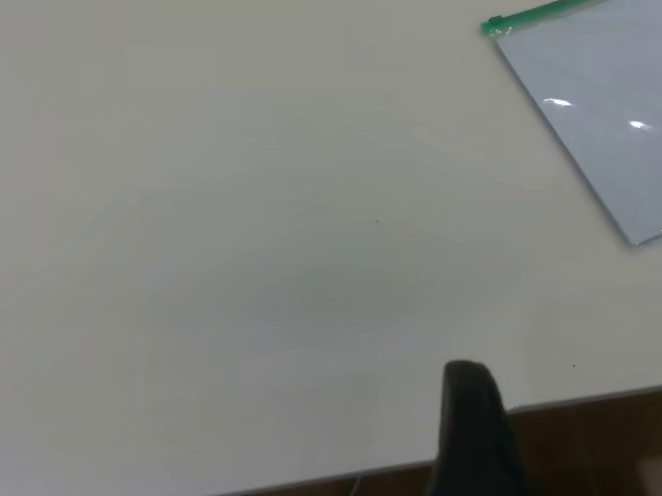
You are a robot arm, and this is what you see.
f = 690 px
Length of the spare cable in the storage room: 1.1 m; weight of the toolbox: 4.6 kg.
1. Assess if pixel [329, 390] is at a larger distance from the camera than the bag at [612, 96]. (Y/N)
N.
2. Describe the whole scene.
A plain off-white surface fills most of the view, with a see-through pouch with a green strip partly visible in the top right corner. A dark, blurry gripper finger reaches in from the bottom edge. Beyond the front edge of the surface, a brown area can be seen below.
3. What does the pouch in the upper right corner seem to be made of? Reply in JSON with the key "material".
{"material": "plastic"}
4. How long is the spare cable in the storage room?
The spare cable is 1.1 m long.
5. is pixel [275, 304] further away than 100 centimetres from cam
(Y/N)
N.
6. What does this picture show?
It shows a mostly bare, pale tabletop with part of a clear, green-edged pouch at the upper right and a dark gripper finger at the bottom.
